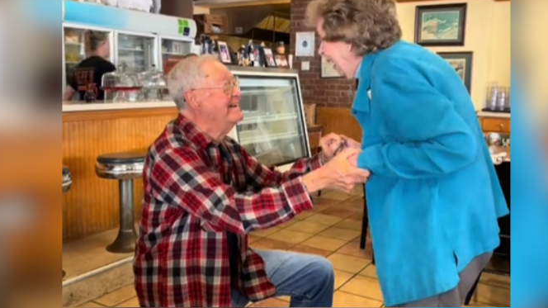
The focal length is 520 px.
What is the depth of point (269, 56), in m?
5.203
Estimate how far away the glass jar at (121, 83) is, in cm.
400.0
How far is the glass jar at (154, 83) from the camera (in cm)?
422.3
